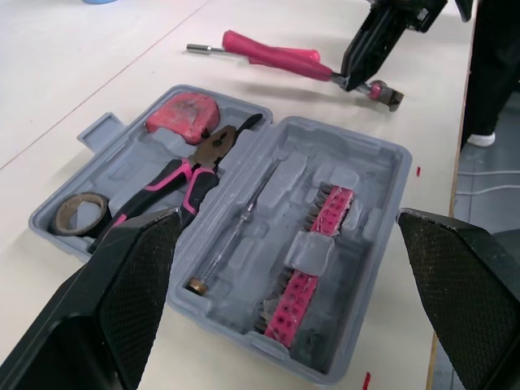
Prompt: which one is more distant the screwdriver at pixel column 199, row 282 or the tape roll
Answer in a sentence.
Response: Looking at the screwdriver at pixel column 199, row 282 and the tape roll, the one further back is the tape roll.

Prompt: which one is more distant the pink bit strip at pixel column 295, row 301 or the tool case
Answer in a sentence.
Response: Looking at the pink bit strip at pixel column 295, row 301 and the tool case, the one further back is the tool case.

Prompt: distance the tool case at pixel column 314, row 154 and the screwdriver at pixel column 199, row 282
Use millimeters. Answer in a sentence.
Response: The tool case at pixel column 314, row 154 and the screwdriver at pixel column 199, row 282 sit about 147 millimeters from each other.

Prompt: How about the pink bit strip at pixel column 295, row 301, does it exceed 34 millimeters across? Yes or no?
Response: No

